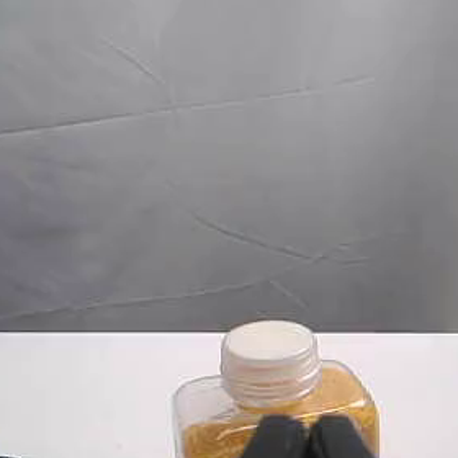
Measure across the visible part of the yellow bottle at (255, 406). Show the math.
Actual size ≈ 8.3 cm
Edges: (176, 432), (354, 375)
Apparent size = √((354 - 176)² + (432 - 375)²) = 187 px
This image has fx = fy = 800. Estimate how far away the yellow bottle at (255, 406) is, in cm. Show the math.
Distance = focal length · actual size / apparent size = 800 · 8.3 / 187 = 35.5 cm
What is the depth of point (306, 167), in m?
1.030
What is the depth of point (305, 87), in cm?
99.3
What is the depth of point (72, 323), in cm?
112.3
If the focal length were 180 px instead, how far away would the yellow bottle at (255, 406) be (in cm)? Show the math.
Distance = focal length · actual size / apparent size = 180 · 8.3 / 187 = 8.0 cm
